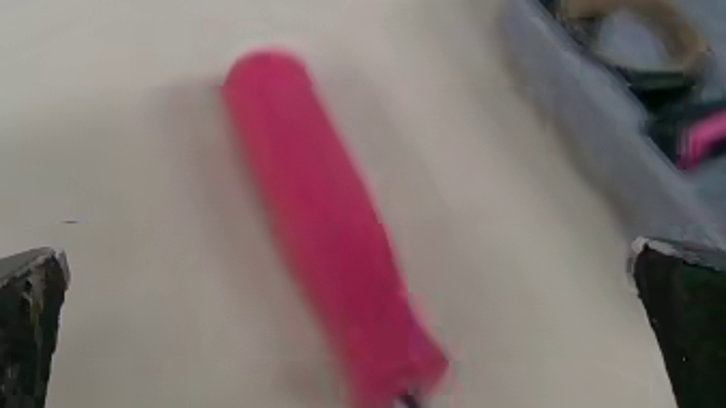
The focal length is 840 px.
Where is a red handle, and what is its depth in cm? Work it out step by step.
Position in the image: (329, 228)
Endpoints: (280, 250), (375, 205)
Span in pixels = sqrt((375 - 280)**2 + (250 - 205)**2) = 105 px
Actual span ~ 2.2 cm
Depth = focal length * actual span / span in pixels = 840 * 2.2 / 105 = 17.6 cm
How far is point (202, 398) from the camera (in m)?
0.150
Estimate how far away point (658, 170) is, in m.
0.183
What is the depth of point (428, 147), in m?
0.195
